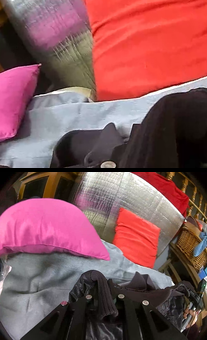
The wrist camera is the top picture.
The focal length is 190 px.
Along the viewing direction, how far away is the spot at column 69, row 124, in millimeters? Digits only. 412
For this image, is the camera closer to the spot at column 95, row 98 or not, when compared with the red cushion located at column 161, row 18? no
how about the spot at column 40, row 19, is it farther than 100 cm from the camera no
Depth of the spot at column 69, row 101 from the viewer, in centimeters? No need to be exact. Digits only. 45
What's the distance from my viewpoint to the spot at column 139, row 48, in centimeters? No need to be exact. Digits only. 44
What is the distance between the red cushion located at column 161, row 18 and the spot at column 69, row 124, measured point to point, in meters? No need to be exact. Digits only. 0.32
